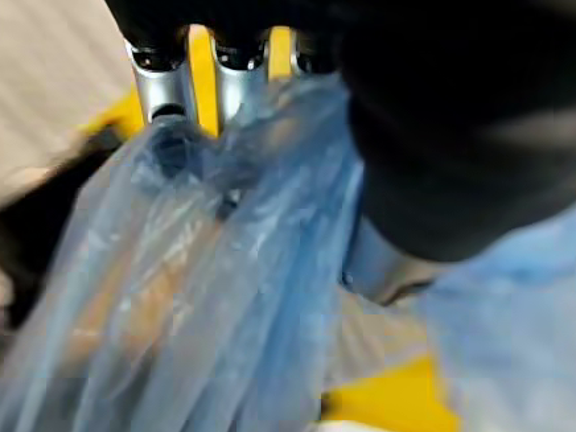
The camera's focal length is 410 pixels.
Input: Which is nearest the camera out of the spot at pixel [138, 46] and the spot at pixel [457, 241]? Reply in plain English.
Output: The spot at pixel [457, 241] is closer.
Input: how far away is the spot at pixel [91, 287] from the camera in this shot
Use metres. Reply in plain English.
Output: It's roughly 0.114 m from the lens.
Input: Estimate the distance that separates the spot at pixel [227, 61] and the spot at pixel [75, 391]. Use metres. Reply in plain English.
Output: roughly 0.091 m
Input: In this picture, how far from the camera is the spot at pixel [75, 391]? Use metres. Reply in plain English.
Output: That's 0.099 m.
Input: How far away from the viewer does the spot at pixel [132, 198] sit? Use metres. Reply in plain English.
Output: 0.119 m or so.
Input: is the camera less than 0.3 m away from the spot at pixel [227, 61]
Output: yes
